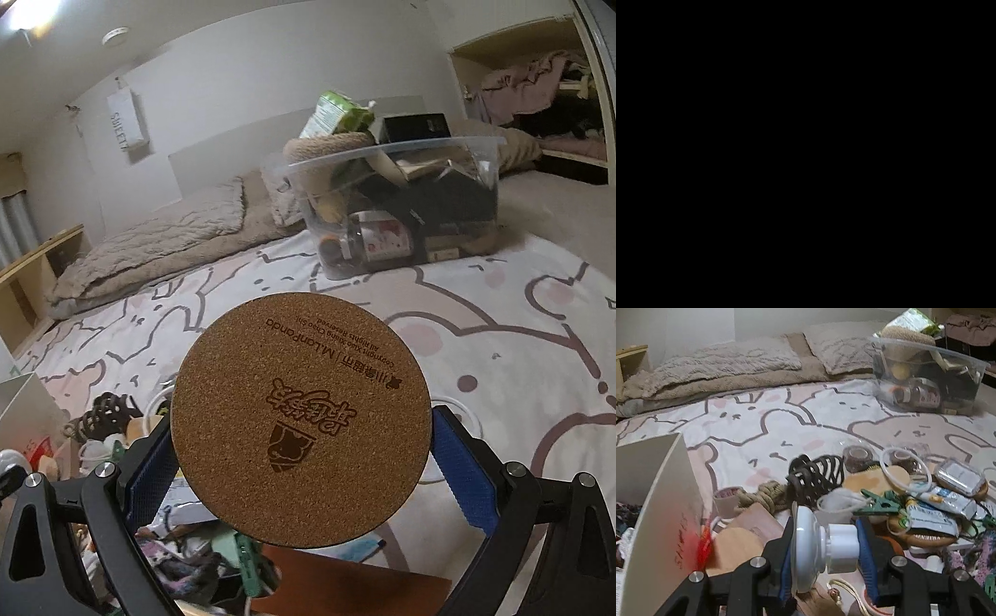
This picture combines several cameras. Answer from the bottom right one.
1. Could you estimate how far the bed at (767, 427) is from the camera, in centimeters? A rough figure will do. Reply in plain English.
Looks like 47 centimeters.
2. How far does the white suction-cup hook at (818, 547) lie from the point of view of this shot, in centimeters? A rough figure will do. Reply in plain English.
Roughly 10 centimeters.
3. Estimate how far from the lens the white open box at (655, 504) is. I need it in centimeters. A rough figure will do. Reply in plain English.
The depth is 13 centimeters.
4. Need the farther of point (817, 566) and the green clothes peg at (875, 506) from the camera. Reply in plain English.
I think the green clothes peg at (875, 506).
